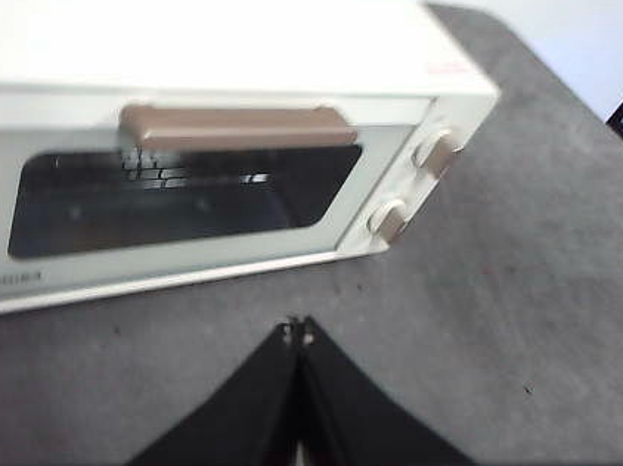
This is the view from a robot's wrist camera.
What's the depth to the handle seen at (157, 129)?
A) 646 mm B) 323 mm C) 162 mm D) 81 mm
B
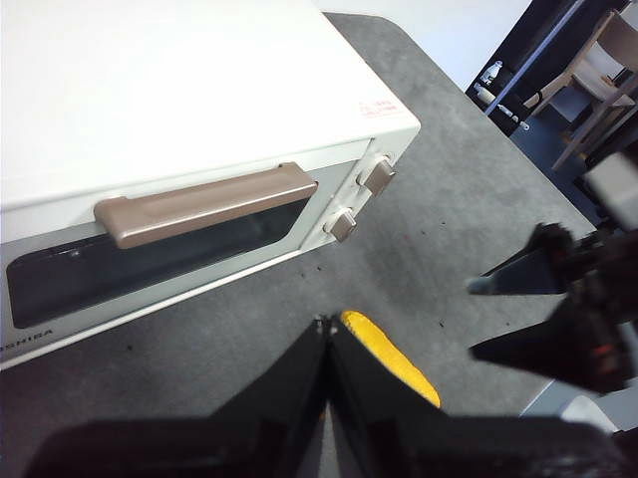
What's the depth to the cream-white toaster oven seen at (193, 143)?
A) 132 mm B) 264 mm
B
